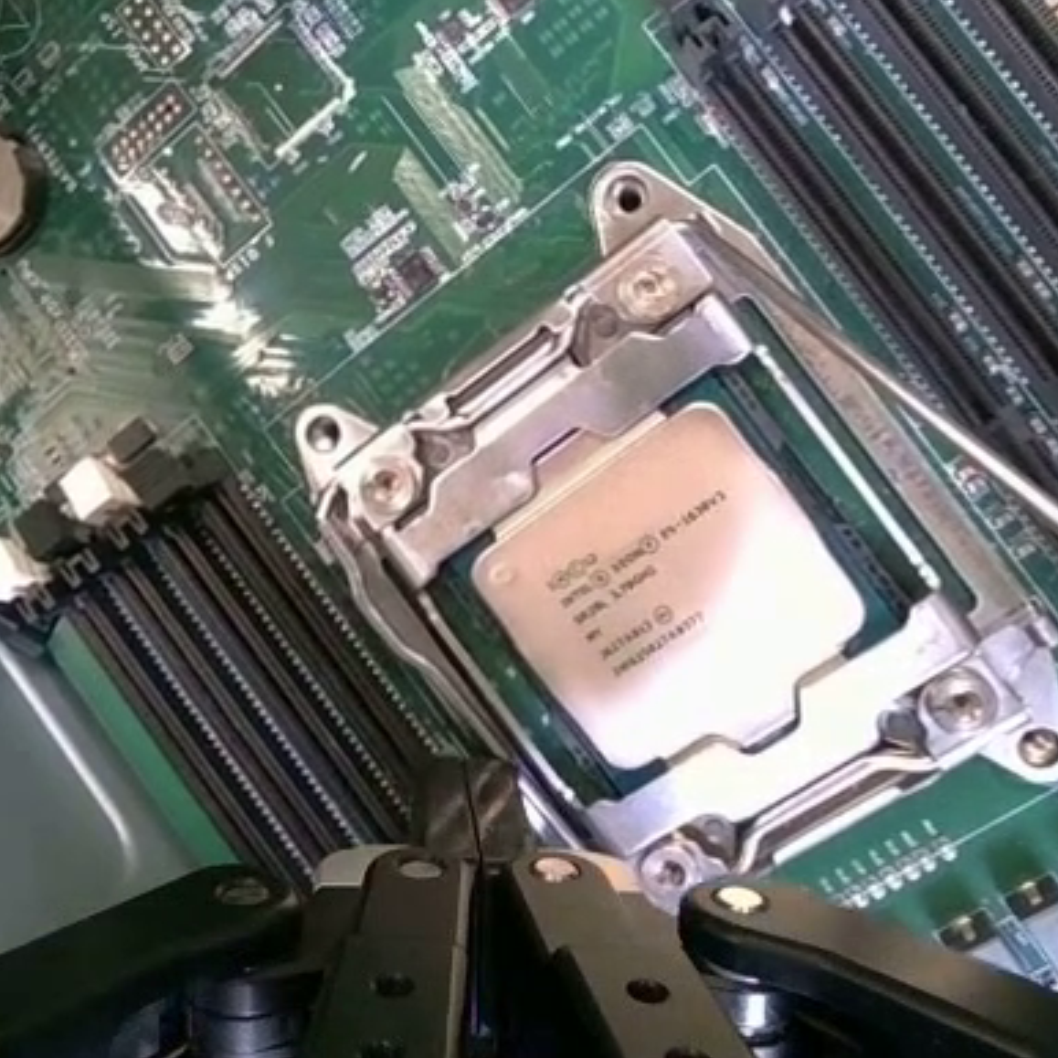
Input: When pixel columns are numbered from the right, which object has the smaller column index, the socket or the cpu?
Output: The cpu
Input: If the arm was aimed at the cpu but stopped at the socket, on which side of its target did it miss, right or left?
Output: Left
